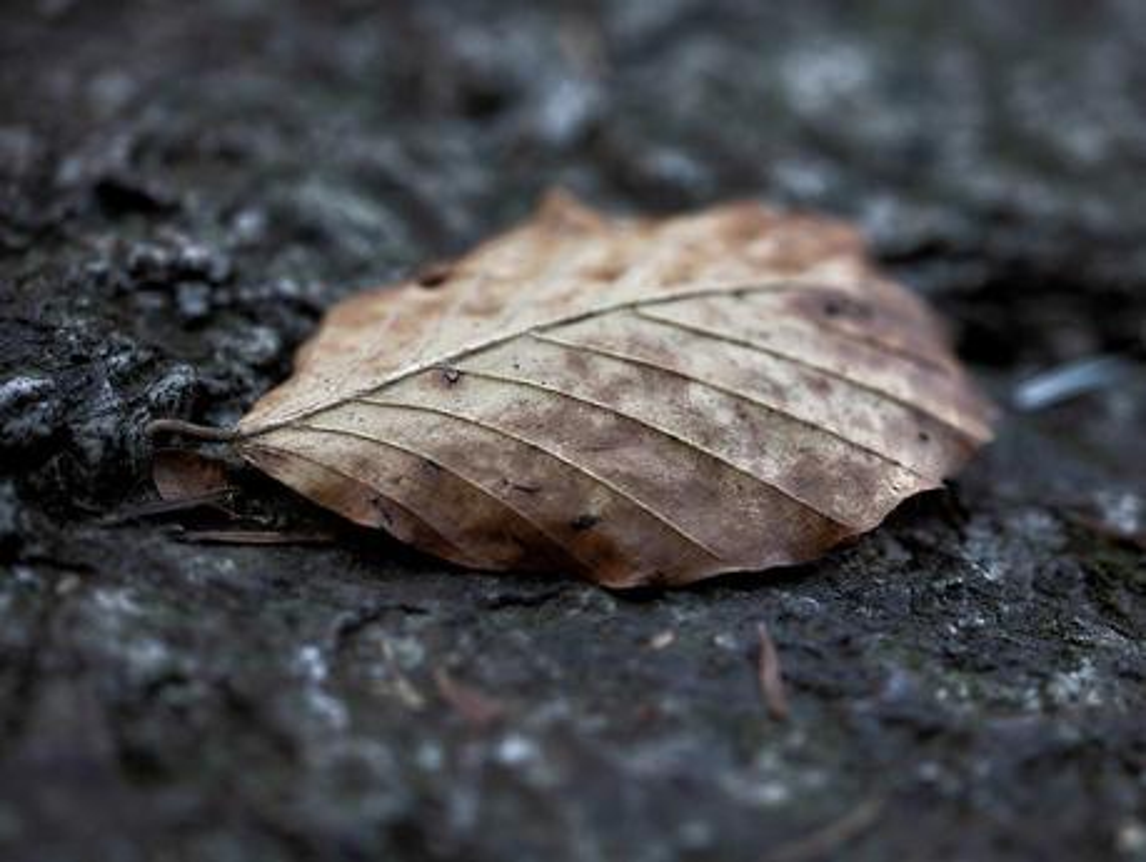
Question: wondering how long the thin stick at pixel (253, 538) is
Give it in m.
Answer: 0.013 m.

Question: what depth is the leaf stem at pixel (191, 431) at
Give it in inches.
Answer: The camera is 5.9 in from the leaf stem at pixel (191, 431).

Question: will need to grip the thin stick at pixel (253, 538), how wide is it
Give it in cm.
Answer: Probably around 0.1 cm.

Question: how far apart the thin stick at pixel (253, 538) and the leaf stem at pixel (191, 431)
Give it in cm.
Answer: About 1.1 cm apart.

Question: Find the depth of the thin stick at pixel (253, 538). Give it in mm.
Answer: Estimated at 147 mm.

